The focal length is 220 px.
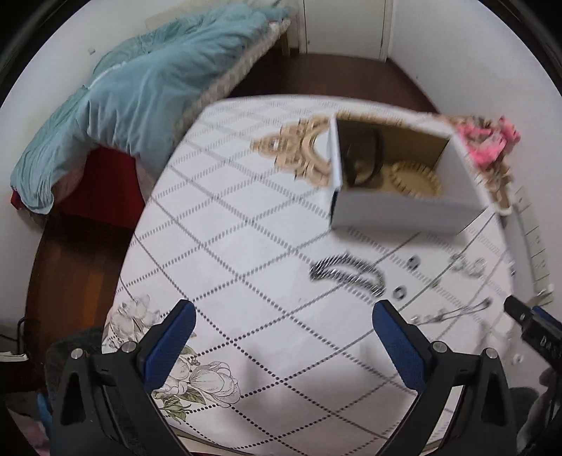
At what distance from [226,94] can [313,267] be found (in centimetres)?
56.6

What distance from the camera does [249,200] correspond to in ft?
0.870

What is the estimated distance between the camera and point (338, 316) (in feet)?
0.646

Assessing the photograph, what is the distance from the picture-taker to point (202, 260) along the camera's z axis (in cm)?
23.5

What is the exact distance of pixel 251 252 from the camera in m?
0.234

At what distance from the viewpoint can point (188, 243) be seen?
9.66 inches

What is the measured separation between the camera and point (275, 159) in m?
0.294

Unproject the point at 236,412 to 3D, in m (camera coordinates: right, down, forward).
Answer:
(-0.047, 0.173, 0.159)

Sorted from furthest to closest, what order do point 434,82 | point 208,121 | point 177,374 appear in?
point 434,82
point 208,121
point 177,374

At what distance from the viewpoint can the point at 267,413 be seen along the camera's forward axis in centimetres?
15.8

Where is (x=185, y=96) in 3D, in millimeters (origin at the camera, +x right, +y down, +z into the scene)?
(-198, -288, 335)

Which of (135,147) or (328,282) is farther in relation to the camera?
(135,147)

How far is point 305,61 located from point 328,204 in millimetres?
2050

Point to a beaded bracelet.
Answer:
[415,178]

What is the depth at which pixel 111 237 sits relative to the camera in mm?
779

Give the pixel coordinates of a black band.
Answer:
(361, 162)

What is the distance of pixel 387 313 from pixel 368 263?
0.436 ft

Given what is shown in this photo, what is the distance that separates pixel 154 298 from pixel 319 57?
2386 mm

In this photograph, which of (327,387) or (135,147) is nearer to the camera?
(327,387)
